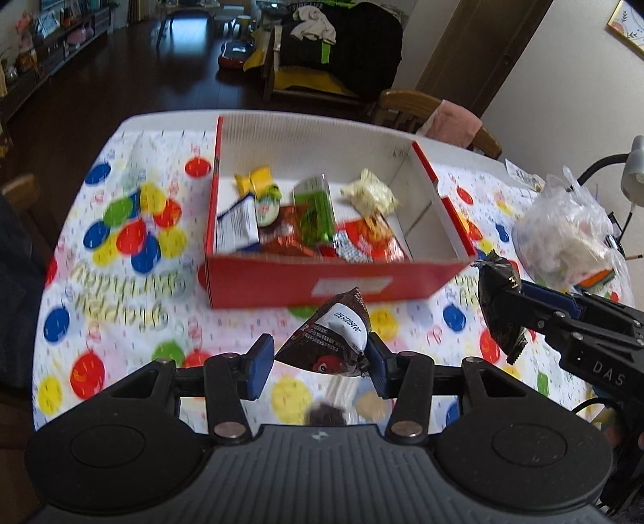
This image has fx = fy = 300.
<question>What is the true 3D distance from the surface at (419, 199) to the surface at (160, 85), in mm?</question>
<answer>2323 mm.</answer>
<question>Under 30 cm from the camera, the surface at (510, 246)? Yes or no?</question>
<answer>No.</answer>
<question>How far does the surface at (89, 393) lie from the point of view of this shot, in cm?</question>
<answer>22.0 cm.</answer>
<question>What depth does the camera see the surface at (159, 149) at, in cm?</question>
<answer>41.1 cm.</answer>
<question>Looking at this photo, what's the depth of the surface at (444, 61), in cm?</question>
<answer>178.5 cm.</answer>
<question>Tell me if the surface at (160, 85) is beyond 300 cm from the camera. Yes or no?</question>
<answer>No.</answer>
